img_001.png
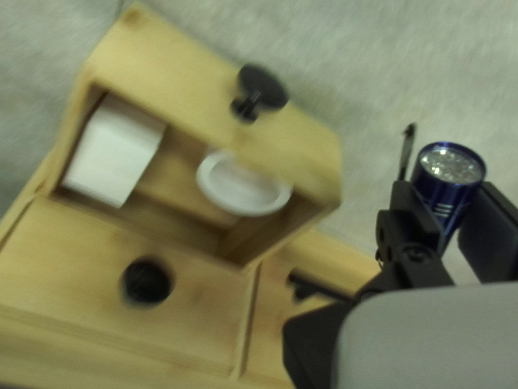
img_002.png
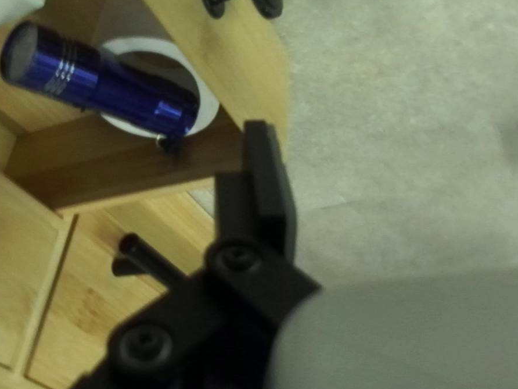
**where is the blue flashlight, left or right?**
Left.

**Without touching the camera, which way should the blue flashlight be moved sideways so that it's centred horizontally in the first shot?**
Left.

